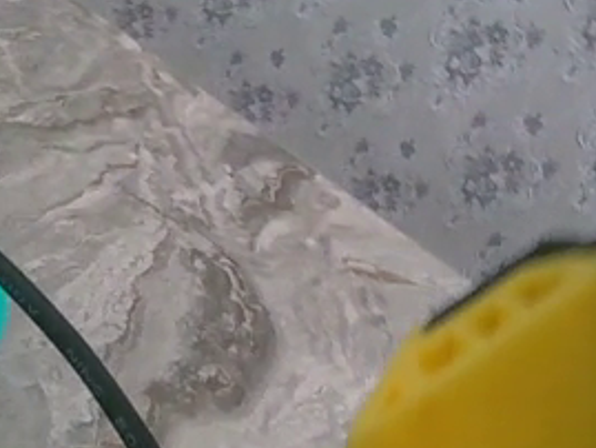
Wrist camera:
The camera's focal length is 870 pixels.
Q1. Point (466, 265) and point (244, 94): distance?
(1) 0.124m
(2) 0.074m
(3) 0.209m
A1. 3

Q2. Quick one: depth of point (537, 438)?
(1) 1.644m
(2) 0.366m
(3) 0.173m
(4) 0.776m
A2. 3

Q3. Is point (244, 94) nearer to the point the photo was taken from than point (337, 229)?
(1) No
(2) Yes
A3. 1

Q4. Estimate how far point (337, 229) lies from point (131, 114) in the physical scene.
(1) 0.093m
(2) 0.060m
(3) 0.038m
(4) 0.145m
A4. 4

Q5. How much distance separates the camera from point (131, 114)?
(1) 0.291m
(2) 0.528m
(3) 1.733m
(4) 0.957m
A5. 2

Q6. What's the depth of point (38, 240) in this frame?
(1) 0.412m
(2) 0.269m
(3) 0.632m
(4) 0.969m
A6. 1

